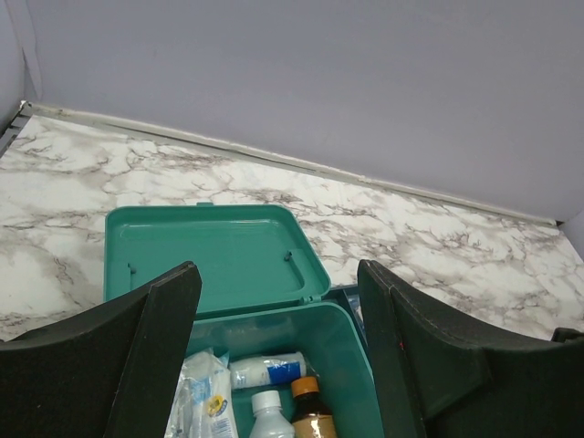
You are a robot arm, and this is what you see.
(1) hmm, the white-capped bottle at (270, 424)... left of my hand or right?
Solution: Easy: left.
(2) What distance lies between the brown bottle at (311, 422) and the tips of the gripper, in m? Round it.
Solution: 0.27 meters, roughly.
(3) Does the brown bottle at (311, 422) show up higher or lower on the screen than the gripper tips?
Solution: The brown bottle at (311, 422) is lower in the image.
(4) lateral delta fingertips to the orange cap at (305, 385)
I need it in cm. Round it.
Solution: 2 centimeters to the right, approximately.
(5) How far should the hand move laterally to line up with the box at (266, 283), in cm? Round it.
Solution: It's 2 centimeters to the left.
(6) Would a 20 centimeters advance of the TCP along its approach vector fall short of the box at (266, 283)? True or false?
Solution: False
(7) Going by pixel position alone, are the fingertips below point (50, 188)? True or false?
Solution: True.
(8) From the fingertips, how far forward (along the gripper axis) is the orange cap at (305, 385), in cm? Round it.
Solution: Roughly 3 centimeters ahead of the tips.
